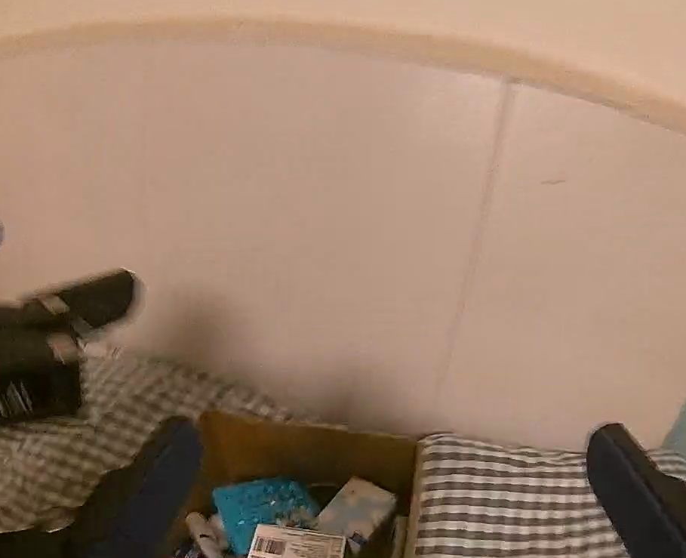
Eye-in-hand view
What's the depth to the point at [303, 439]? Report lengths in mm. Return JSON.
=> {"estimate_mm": 436}
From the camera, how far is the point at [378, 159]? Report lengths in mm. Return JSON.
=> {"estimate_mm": 448}
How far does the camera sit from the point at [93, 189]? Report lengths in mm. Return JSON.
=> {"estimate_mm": 541}
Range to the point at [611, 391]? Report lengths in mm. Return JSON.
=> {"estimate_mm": 482}
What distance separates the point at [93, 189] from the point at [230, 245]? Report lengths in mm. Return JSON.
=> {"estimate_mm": 212}
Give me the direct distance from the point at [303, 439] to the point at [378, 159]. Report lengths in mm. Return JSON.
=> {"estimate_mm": 283}
